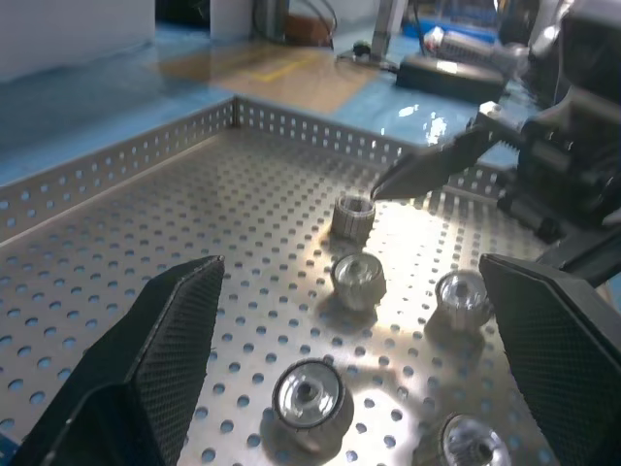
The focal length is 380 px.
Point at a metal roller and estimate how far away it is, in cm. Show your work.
Position in the image: (311, 398)
Opposite edges: (291, 367), (337, 446)
Span in pixels = √((337 - 291)² + (446 - 367)²) = 91 px
Actual span ≈ 4.3 cm
Distance from the camera = focal length × actual span / span in pixels = 380 × 4.3 / 91 = 18.0 cm
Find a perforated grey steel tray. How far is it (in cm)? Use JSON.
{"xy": [246, 193], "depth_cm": 37.2}
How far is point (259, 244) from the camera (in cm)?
30.9
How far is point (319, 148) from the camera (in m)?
0.478
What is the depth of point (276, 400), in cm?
18.9
